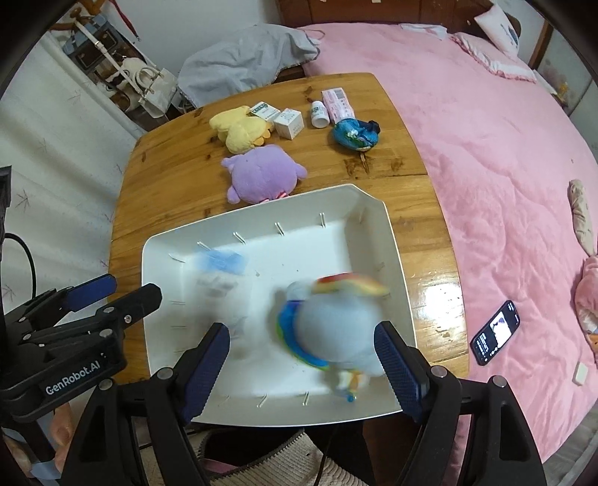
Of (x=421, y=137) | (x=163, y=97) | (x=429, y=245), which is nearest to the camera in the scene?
(x=429, y=245)

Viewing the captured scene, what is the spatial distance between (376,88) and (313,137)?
0.213 meters

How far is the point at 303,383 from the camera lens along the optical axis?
27.6 cm

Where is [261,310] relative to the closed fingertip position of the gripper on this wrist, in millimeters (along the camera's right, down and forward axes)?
(-57, 27, 177)

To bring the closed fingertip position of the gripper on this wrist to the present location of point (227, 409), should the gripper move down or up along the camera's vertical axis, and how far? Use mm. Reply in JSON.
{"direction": "down", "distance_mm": 147}

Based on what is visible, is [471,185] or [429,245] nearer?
[429,245]

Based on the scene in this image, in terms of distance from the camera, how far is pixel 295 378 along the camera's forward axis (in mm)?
279

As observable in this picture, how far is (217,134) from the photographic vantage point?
0.401m

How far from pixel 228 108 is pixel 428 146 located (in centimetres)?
48.5

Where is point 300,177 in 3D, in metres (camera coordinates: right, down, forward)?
(-0.003, -0.123, 0.314)

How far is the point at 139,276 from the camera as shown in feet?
1.166

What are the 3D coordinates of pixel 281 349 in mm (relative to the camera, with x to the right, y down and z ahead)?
(-28, 114, 290)

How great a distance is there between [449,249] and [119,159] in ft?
3.082

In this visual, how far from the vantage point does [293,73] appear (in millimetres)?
668

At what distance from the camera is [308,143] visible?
1.174 feet

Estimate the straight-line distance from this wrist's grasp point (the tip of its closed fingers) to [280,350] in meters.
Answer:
0.182

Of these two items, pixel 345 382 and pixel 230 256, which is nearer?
pixel 345 382

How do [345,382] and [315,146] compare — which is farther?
[315,146]

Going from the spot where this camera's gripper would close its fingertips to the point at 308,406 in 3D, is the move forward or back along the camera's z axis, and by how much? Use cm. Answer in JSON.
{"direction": "forward", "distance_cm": 10.4}

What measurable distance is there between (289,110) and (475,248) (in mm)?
462

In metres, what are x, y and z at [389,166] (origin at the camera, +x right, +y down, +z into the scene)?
(0.139, -0.156, 0.327)

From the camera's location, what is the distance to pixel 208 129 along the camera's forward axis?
1.347ft

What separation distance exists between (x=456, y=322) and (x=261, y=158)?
0.349 m

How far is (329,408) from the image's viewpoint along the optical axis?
0.717 ft

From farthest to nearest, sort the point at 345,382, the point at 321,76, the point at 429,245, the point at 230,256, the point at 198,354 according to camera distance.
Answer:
1. the point at 321,76
2. the point at 230,256
3. the point at 429,245
4. the point at 345,382
5. the point at 198,354

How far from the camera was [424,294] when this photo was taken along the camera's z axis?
0.915 feet

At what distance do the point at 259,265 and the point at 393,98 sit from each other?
0.604 m
